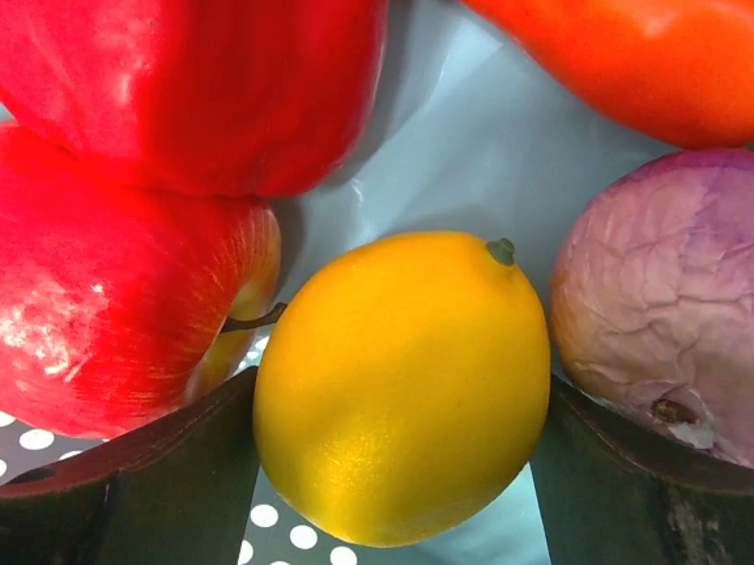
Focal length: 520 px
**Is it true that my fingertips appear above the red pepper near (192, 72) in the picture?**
No.

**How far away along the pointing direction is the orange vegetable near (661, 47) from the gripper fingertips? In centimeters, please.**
About 1.1 cm along the axis.

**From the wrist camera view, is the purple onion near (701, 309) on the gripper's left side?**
No.

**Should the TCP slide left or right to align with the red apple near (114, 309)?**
Pretty sure it's left.

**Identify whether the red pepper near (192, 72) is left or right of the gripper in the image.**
Pretty sure it's left.

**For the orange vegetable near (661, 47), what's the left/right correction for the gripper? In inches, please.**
Roughly 1.9 in to the right for the orange vegetable near (661, 47).

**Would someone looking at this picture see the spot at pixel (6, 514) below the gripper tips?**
Yes.

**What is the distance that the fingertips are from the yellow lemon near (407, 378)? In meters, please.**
0.051 m away.

